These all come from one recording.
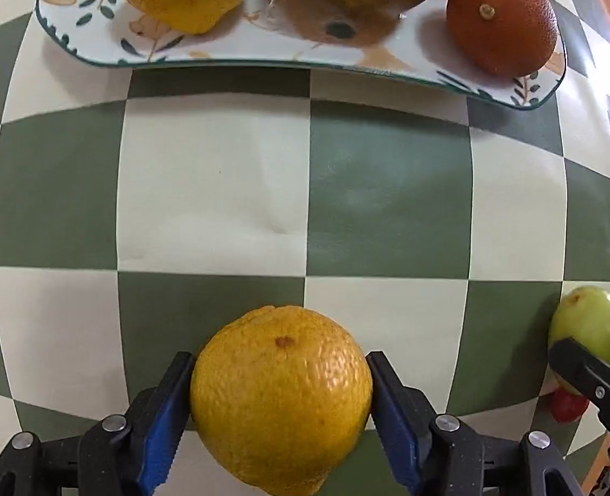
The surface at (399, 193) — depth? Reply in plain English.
It's about 15.0 cm away.
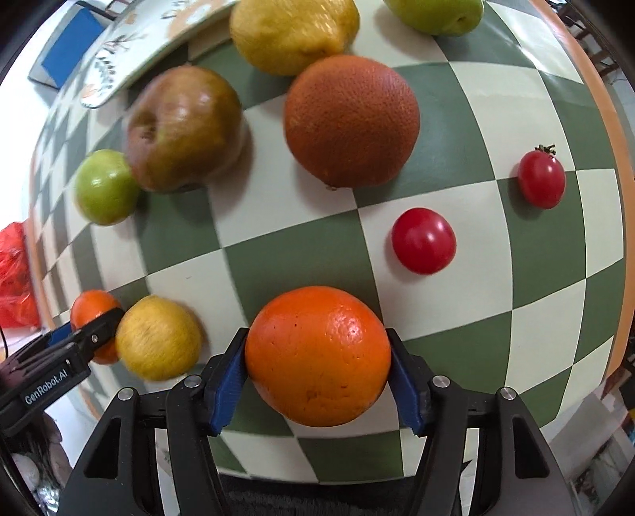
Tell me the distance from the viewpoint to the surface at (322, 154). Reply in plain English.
Close to 7.6 cm.
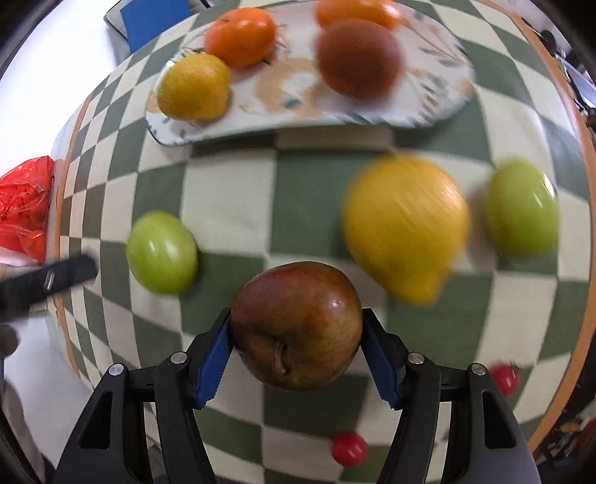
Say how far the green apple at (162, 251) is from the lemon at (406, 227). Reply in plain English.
Estimated: 13.6 cm.
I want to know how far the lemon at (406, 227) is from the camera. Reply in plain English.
7.8 cm from the camera.
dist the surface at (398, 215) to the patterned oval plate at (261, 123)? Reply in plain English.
Straight line: 11.1 cm.
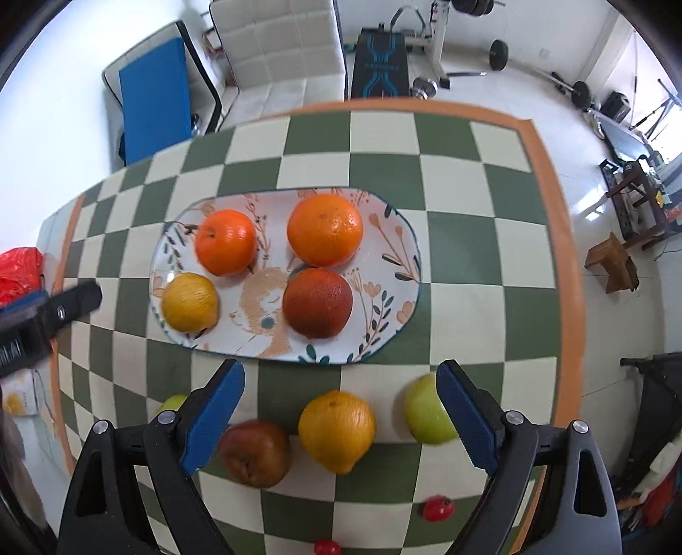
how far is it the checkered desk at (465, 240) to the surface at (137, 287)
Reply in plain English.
Somewhere around 39.6 cm.
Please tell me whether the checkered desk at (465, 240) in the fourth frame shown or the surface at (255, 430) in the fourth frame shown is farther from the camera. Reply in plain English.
Probably the checkered desk at (465, 240) in the fourth frame shown.
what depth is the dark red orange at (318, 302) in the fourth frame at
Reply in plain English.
Roughly 18.5 cm.
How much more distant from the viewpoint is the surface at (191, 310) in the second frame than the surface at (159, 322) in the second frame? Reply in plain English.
Just about 3.3 cm.
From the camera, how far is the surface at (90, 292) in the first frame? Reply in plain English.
Looks like 13.2 cm.
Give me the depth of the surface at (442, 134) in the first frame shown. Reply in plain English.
Approximately 15.2 cm.
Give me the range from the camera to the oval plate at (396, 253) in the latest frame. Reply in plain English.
It's about 22.7 cm away.
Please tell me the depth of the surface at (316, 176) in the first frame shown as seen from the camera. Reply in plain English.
I'd say 14.5 cm.
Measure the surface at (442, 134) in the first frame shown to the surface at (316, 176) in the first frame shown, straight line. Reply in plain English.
Just about 7.0 cm.
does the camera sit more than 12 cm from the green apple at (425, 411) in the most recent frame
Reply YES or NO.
YES
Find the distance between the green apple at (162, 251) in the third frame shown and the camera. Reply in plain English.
Close to 12.9 cm.
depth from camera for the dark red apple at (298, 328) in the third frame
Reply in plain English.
That's 8.3 cm.
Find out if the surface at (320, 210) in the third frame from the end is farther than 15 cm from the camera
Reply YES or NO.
NO
